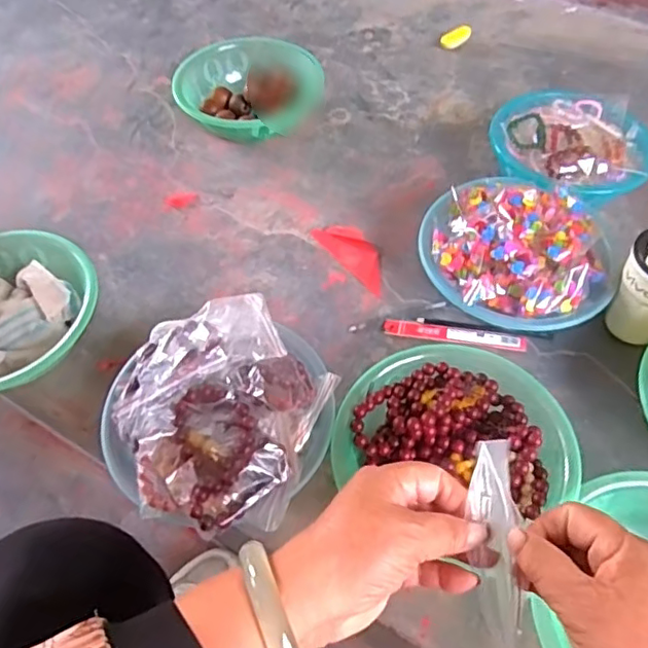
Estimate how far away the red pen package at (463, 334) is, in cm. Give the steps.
Endpoints: (382, 326), (527, 344)
Actual size ~ 18.2 cm
Size in the image = sqrt((527 - 382)**2 + (344 - 326)**2) = 146 px
Focal length ~ 590 px
Depth = focal length * actual size / size in the image = 590 * 18.2 / 146 = 73.5 cm
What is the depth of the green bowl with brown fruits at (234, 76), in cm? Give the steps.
Endpoints: (170, 87), (324, 87)
Actual size ~ 25.5 cm
Size in the image = 324 - 170 = 154 px
Depth = focal length * actual size / size in the image = 590 * 25.5 / 154 = 97.7 cm
